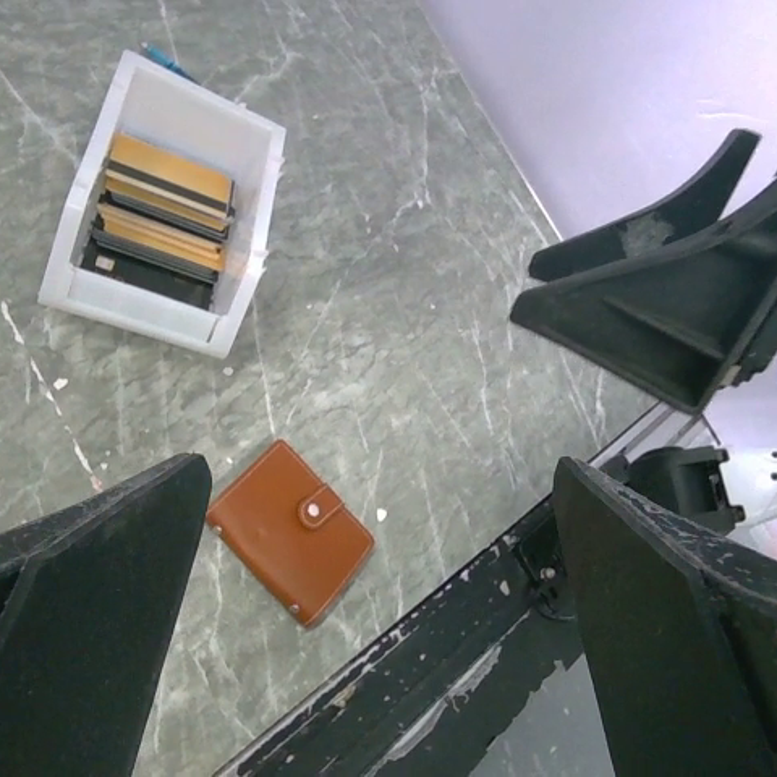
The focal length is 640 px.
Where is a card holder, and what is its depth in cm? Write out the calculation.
Location: (279, 517)
Edges: (240, 477), (346, 587)
Span in the image = sqrt((346 - 240)^2 + (587 - 477)^2) = 153 px
True span ≈ 10.5 cm
Depth = focal length * true span / span in the image = 640 * 10.5 / 153 = 43.9 cm
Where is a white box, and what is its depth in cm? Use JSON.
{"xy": [152, 104], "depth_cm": 45.5}
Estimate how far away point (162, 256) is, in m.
0.454
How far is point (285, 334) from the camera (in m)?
0.509
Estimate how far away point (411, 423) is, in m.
0.546
